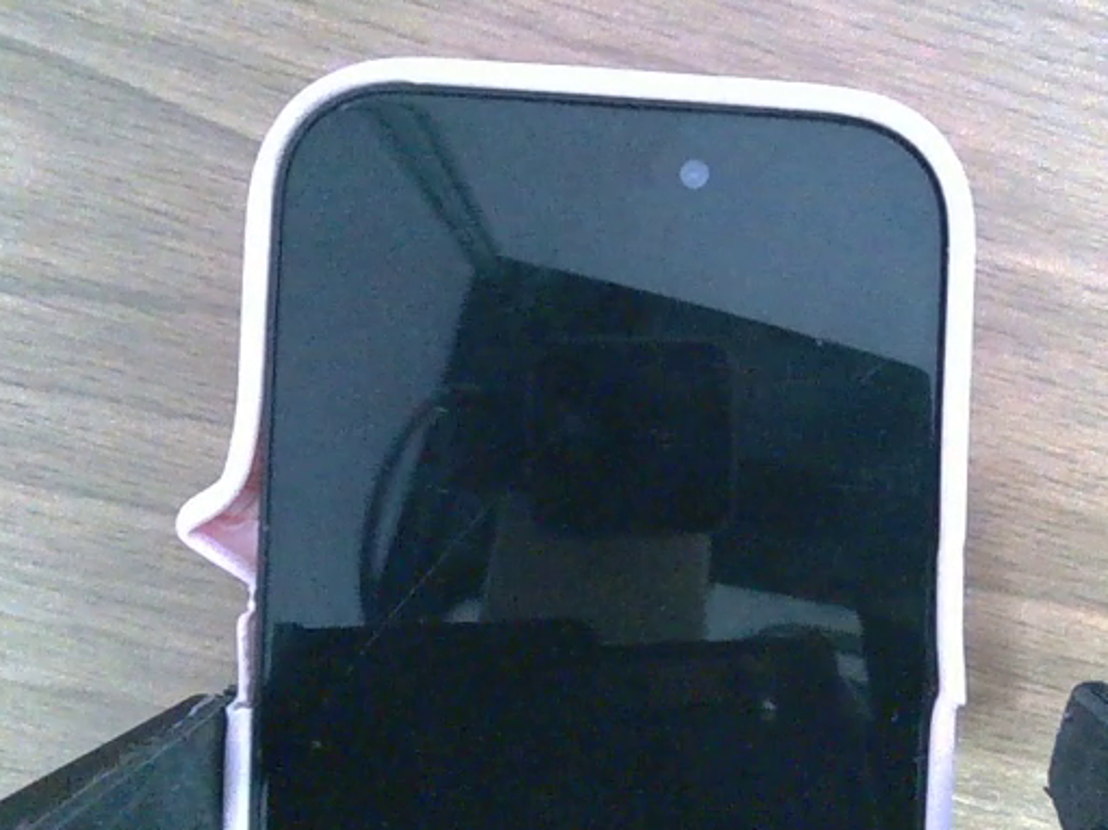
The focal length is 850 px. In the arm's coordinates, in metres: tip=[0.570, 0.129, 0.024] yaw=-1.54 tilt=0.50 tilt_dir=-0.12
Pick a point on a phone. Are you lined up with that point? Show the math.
Phone: at (588, 499)
Going straight down, the gripper lands at: (651, 742)
Gap right in the image ~ -0.006 m
Gap up in the image ~ 0.027 m
Image right, in the arm's axes = (cos(yaw), sin(yaw)) = (cos(-1.54), sin(-1.54)) = (0.031, -1.000)
Image up, in the arm's axes = (-sin(yaw), cos(yaw)) = (1.000, 0.031)
Move = gap right * image right + gap up * image up = -0.006 * (0.031, -1.000) + 0.027 * (1.000, 0.031) = (0.027, 0.007) m
New position = tip + move = (0.570, 0.129) + (0.027, 0.007) = (0.597, 0.136) m
Length of the move = sqrt(0.027**2 + 0.007**2) = 0.028 m
Lined up (within 0.02 m)? 0.028 >= 0.02, so no
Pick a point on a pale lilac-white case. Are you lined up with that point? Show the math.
Pale lilac-white case: at (217, 521)
Going straight down, the gripper lands at: (651, 742)
Gap right in the image ~ -0.048 m
Gap up in the image ~ 0.025 m
Image right, in the arm's axes = (cos(yaw), sin(yaw)) = (cos(-1.54), sin(-1.54)) = (0.031, -1.000)
Image up, in the arm's axes = (-sin(yaw), cos(yaw)) = (1.000, 0.031)
Move = gap right * image right + gap up * image up = -0.048 * (0.031, -1.000) + 0.025 * (1.000, 0.031) = (0.024, 0.049) m
New position = tip + move = (0.570, 0.129) + (0.024, 0.049) = (0.594, 0.178) m
Length of the move = sqrt(0.024**2 + 0.049**2) = 0.055 m
Lined up (within 0.02 m)? 0.055 >= 0.02, so no
